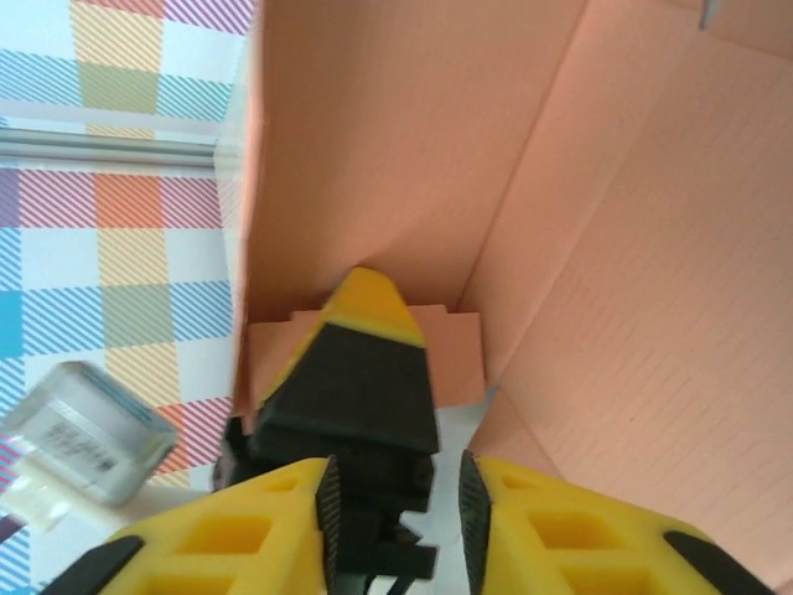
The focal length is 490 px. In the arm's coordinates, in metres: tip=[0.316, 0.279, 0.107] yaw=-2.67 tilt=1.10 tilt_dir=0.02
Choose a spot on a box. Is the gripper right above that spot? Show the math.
Box: at (653, 340)
Where the gripper would land: (684, 407)
Error right in the picture ≈ -0.010 m
Error up in the picture ≈ 0.018 m
Picture right, in the arm's axes = (cos(yaw), sin(yaw)) = (cos(-2.67), sin(-2.67)) = (-0.891, -0.454)
Picture up, in the arm's axes = (-sin(yaw), cos(yaw)) = (0.454, -0.891)
Move = error right × picture right + error up × picture up = -0.010 × (-0.891, -0.454) + 0.018 × (0.454, -0.891) = (0.017, -0.011) m
Goal = tip + move = (0.316, 0.279) + (0.017, -0.011) = (0.333, 0.268) m
Length of the move = √(0.017² + (-0.011)²) = 0.02025 m
Lined up (within 0.02 m)? 0.02025 ≥ 0.02, so no
